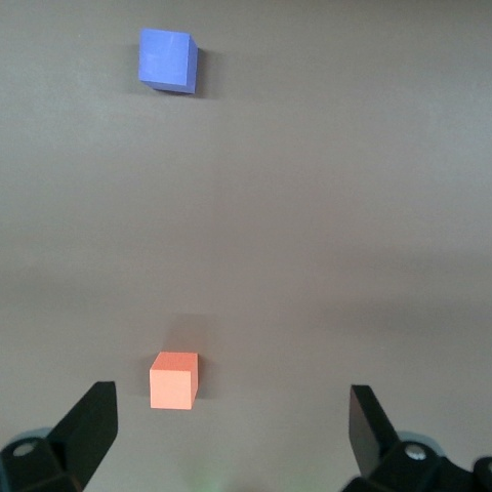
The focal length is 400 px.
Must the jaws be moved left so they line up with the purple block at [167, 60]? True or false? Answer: true
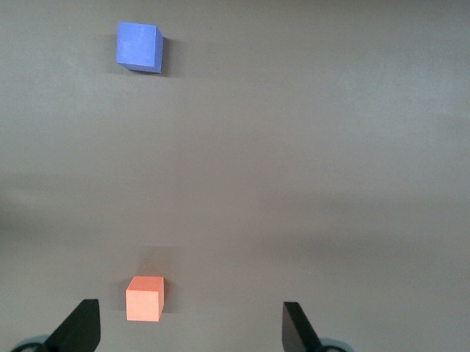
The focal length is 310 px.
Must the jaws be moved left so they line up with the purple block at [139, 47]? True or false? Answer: true
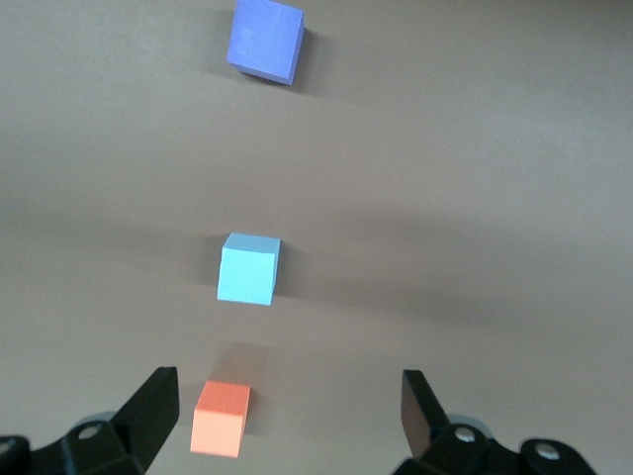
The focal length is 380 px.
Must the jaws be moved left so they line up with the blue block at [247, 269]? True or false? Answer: true
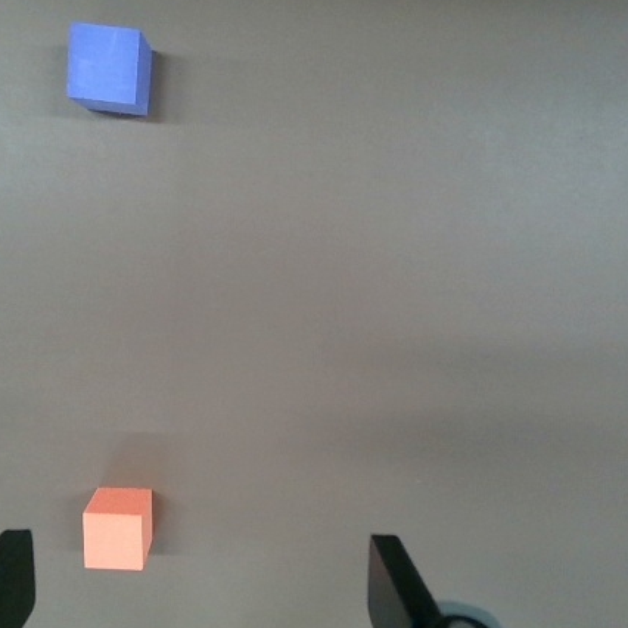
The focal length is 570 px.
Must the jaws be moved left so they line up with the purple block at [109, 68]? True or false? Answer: true
